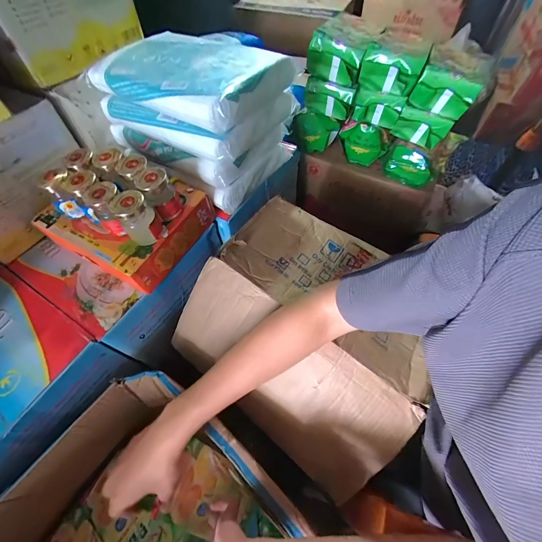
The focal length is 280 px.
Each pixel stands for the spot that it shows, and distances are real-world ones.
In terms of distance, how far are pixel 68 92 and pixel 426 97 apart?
0.67 metres

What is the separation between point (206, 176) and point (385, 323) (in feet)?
1.25

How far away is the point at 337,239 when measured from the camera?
20.01 inches

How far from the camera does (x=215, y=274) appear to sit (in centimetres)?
45.7

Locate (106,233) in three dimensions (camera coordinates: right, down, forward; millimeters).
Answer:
(-273, -61, 455)

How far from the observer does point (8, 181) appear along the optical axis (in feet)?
1.51

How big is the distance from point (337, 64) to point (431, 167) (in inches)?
12.34

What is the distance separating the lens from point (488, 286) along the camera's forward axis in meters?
0.21

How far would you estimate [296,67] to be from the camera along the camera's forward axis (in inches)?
18.05

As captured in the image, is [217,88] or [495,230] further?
[217,88]

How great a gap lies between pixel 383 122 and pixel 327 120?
0.414ft

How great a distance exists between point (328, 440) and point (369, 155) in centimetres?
63.7

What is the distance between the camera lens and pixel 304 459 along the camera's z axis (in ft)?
1.49

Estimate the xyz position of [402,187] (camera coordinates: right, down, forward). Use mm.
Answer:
(331, -210, 694)

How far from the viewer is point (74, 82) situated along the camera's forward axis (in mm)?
482

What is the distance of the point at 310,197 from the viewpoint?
0.84m

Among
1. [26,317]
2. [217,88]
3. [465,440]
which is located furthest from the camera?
[26,317]

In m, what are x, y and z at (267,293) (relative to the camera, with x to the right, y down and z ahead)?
(-0.006, 0.036, 0.433)

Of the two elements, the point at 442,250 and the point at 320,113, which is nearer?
the point at 442,250

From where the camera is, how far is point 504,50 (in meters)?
1.68

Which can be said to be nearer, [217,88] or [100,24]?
[217,88]

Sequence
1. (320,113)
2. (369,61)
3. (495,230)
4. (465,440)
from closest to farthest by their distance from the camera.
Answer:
(495,230) < (465,440) < (369,61) < (320,113)

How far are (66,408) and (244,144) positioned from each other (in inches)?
20.16
